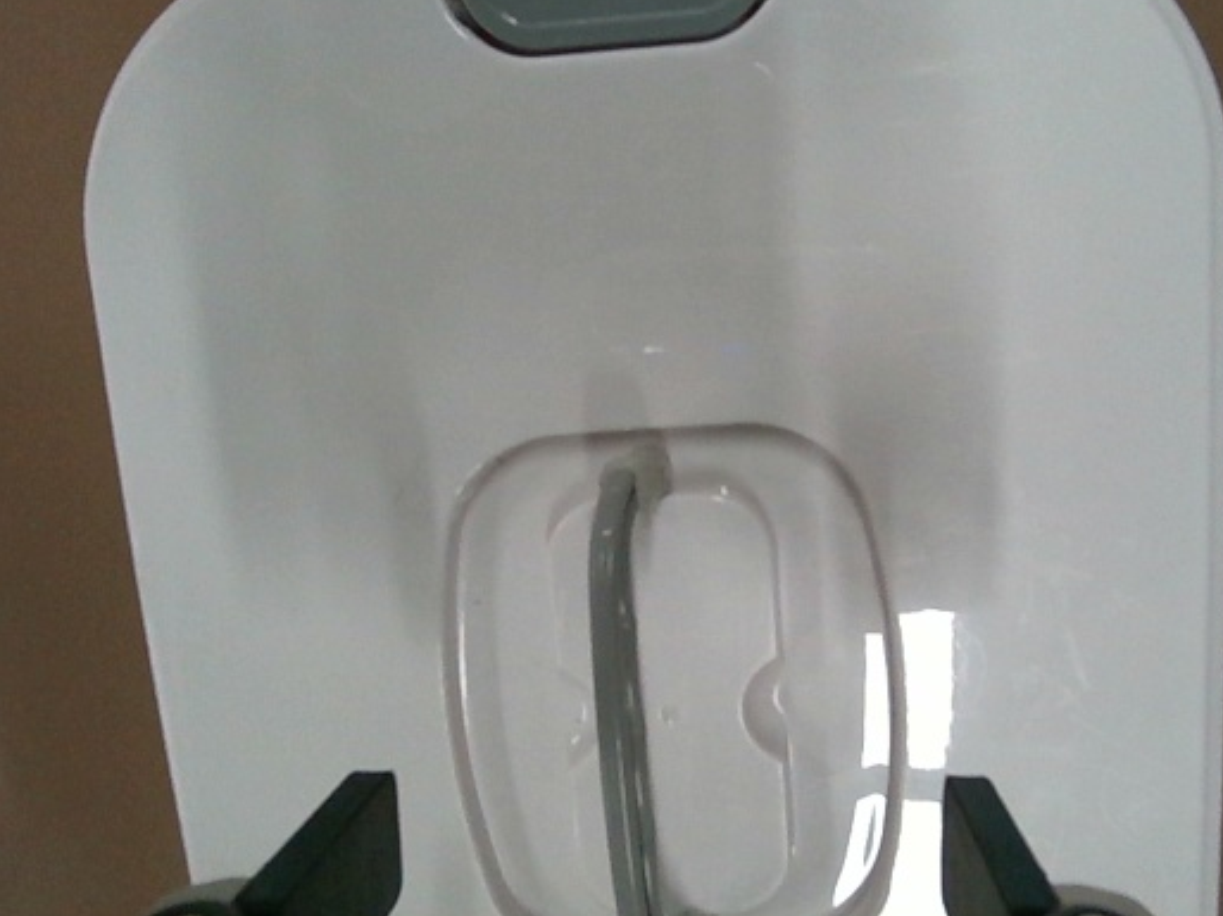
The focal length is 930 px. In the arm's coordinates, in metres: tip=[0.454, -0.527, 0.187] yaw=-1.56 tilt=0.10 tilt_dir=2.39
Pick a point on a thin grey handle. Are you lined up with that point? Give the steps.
Thin grey handle: at (622, 707)
Spot straight below the gripper: (693, 733)
Gap right in the image ~ -0.013 m
Gap up in the image ~ 0.010 m
Image right, in the arm's axes = (cos(yaw), sin(yaw)) = (cos(-1.56), sin(-1.56)) = (0.011, -1.000)
Image up, in the arm's axes = (-sin(yaw), cos(yaw)) = (1.000, 0.011)
Move = gap right * image right + gap up * image up = -0.013 * (0.011, -1.000) + 0.010 * (1.000, 0.011) = (0.010, 0.013) m
New position = tip + move = (0.454, -0.527) + (0.010, 0.013) = (0.464, -0.514) m
Length of the move = sqrt(0.010**2 + 0.013**2) = 0.016 m
Lined up (within 0.02 m)? 0.016 < 0.02, so yes
